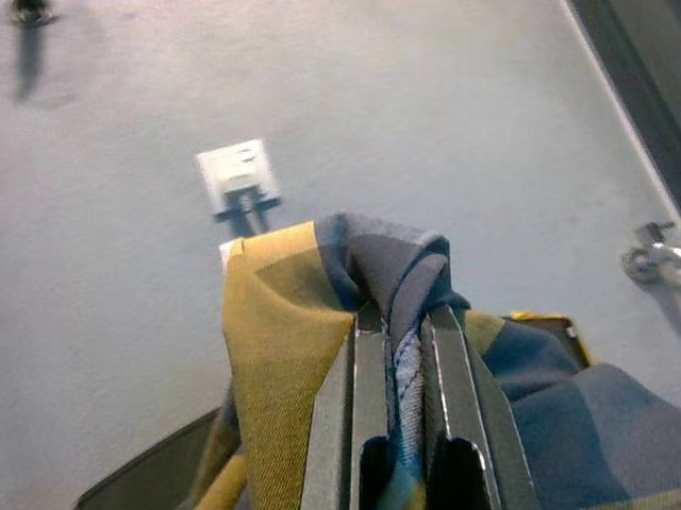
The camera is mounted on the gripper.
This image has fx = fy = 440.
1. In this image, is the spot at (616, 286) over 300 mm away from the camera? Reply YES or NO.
YES
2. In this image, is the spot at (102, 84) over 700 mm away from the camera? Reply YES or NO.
NO
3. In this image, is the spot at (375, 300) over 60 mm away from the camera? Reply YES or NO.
YES
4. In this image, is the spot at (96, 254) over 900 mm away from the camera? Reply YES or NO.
NO
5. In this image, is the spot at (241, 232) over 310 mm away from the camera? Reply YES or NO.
YES
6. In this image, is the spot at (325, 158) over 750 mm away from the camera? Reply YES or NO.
NO
